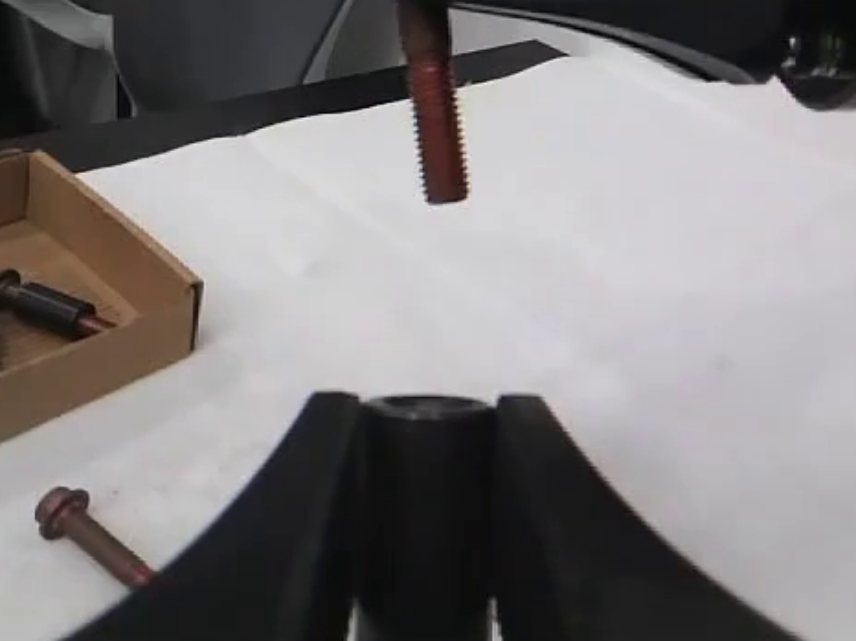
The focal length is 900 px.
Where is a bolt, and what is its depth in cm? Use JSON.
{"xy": [59, 513], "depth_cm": 32.4}
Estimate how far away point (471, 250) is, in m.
0.542
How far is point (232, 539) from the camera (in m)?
0.081
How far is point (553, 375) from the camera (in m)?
0.452
